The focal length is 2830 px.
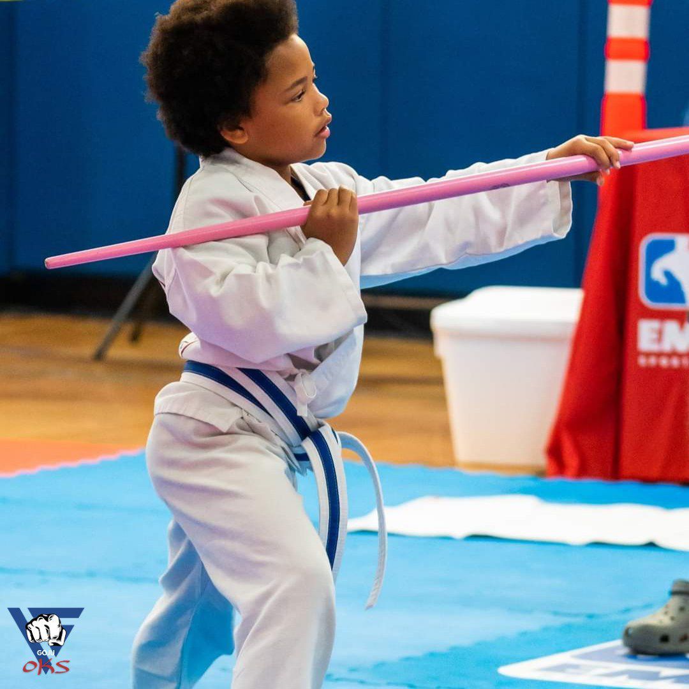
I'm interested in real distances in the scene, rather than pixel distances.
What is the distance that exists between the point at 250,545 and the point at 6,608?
1805mm

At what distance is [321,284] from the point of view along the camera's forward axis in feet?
10.5

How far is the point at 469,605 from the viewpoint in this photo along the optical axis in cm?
509

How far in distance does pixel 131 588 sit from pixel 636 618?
958 millimetres

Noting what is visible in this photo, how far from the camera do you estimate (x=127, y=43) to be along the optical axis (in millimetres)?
13288

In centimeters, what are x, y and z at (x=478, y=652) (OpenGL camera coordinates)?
(21, -49, -454)

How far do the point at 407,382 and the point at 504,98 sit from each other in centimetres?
195

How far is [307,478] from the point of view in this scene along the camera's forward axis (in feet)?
23.9

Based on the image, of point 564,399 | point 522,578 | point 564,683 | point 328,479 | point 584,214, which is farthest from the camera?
point 584,214

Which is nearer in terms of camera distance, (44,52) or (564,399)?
(564,399)

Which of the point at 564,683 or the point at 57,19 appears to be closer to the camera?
the point at 564,683

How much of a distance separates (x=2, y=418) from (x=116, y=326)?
2556 mm

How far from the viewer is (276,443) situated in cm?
343

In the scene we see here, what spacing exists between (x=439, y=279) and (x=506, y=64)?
110cm

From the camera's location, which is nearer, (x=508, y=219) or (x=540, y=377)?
(x=508, y=219)

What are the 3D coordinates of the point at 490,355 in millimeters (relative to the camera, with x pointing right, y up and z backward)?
(386, -29, -7475)

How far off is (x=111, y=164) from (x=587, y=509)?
7.39m

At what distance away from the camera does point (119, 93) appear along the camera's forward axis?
1346cm

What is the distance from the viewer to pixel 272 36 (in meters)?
3.40

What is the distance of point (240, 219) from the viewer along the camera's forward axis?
334cm

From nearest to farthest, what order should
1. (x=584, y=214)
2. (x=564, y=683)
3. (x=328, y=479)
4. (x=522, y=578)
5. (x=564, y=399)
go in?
1. (x=328, y=479)
2. (x=564, y=683)
3. (x=522, y=578)
4. (x=564, y=399)
5. (x=584, y=214)

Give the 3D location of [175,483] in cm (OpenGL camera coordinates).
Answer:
(-20, -17, -340)

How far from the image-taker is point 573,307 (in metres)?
7.94
